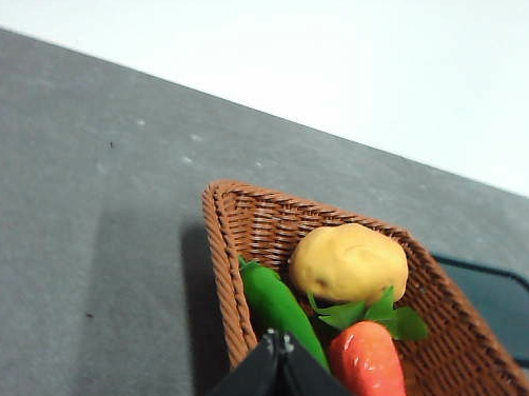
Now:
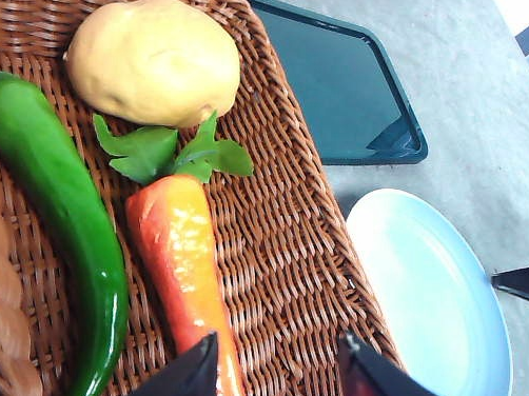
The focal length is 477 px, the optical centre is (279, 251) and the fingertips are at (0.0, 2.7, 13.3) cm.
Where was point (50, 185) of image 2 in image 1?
[282, 320]
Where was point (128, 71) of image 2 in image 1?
[331, 259]
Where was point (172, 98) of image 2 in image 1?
[360, 278]
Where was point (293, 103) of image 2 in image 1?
[455, 288]
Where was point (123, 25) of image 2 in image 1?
[328, 235]
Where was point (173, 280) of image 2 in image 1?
[371, 394]
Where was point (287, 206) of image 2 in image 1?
[464, 366]
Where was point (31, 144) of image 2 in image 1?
[270, 297]
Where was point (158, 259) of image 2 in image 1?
[357, 379]
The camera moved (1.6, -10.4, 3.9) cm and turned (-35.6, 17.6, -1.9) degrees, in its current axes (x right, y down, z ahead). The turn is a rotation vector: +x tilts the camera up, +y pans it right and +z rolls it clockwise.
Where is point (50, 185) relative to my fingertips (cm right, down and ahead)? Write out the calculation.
In image 1: (282, 320)
Lens distortion: small
Corrected for the turn = (282, 320) rotated by (35.6, -17.6, 1.9) degrees = (120, -6)
Parallax in y = -6 - 185 = -191 px
Pixels from centre = -6 - 251 = -257 px
Depth = (focal length * move down - pixels from centre * move ahead) / parallax = (477 * (-10.4) - (-257) * 3.9) / (-191) = (-4960.8 - (-1002.3)) / (-191) = -3958.5 / (-191) = 20.7 cm
Right of the camera = (x - centre x) * depth / focal length = (50 - 279) * 20.7 / 477 = -9.9 cm
Down from the camera = (y - centre y) * depth / focal length = (185 - 251) * 20.7 / 477 = -2.9 cm
Offset = (right, down, depth) - fingertips = (-9.9, -2.9, 20.7) - (0.0, 2.7, 13.3) = (-9.9, -5.6, 7.4) cm
Would the fingertips close on that exact spot? no
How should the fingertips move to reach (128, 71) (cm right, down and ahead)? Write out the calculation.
In image 1: (331, 259)
Lens distortion: small
Corrected for the turn = (331, 259) rotated by (35.6, -17.6, 1.9) degrees = (178, -85)
Parallax in y = -85 - 71 = -156 px
Pixels from centre = -85 - 251 = -336 px
Depth = (focal length * move down - pixels from centre * move ahead) / parallax = (477 * (-10.4) - (-336) * 3.9) / (-156) = (-4960.8 - (-1310.4)) / (-156) = -3650.4 / (-156) = 23.4 cm
Right of the camera = (x - centre x) * depth / focal length = (128 - 279) * 23.4 / 477 = -7.4 cm
Down from the camera = (y - centre y) * depth / focal length = (71 - 251) * 23.4 / 477 = -8.8 cm
Offset = (right, down, depth) - fingertips = (-7.4, -8.8, 23.4) - (0.0, 2.7, 13.3) = (-7.4, -11.5, 10.1) cm
Would the fingertips close on that exact spot? no
